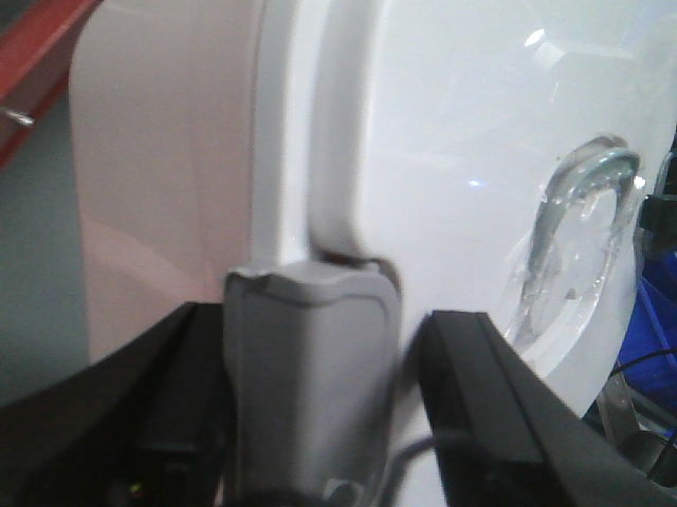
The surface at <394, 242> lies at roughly 0.100 meters from the camera.
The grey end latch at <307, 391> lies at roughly 0.089 meters from the camera.
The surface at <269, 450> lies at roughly 0.095 meters from the camera.
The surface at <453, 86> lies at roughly 0.102 meters from the camera.
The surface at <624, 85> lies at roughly 0.161 meters from the camera.
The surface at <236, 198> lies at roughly 0.094 meters from the camera.
